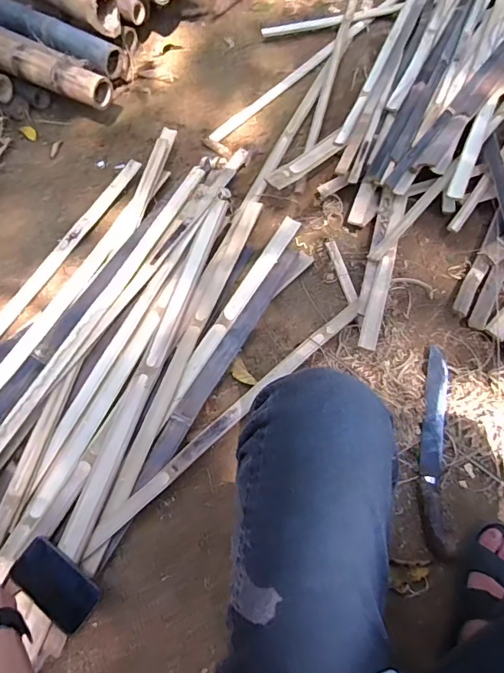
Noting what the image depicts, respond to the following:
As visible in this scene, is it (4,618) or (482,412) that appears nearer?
(4,618)

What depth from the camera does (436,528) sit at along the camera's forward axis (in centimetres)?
75.9

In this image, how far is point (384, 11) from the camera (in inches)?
50.71

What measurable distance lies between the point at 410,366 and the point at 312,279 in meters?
0.261

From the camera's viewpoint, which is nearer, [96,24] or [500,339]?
[500,339]

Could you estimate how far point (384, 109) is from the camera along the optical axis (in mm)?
1049

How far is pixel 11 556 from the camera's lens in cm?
73.5

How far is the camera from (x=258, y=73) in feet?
3.953

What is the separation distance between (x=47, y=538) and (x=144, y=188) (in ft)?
2.342

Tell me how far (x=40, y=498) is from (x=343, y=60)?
1262 millimetres

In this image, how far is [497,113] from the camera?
1035mm

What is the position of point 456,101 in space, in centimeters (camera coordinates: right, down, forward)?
(48.3, -55.5, 106.8)

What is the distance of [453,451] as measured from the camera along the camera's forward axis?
803mm

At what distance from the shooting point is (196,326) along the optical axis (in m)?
0.877

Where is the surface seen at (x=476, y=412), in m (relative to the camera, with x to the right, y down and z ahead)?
(0.408, 0.139, 0.823)

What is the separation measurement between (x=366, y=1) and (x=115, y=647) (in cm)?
166.7

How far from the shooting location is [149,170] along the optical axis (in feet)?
3.320

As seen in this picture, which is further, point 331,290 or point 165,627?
point 331,290

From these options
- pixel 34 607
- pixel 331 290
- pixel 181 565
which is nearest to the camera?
pixel 34 607

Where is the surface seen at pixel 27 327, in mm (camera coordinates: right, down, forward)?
(-442, -17, 892)

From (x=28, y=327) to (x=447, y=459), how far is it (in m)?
0.825

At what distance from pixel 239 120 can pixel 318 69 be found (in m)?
0.279

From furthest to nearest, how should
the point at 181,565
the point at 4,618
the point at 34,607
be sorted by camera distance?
the point at 181,565, the point at 34,607, the point at 4,618
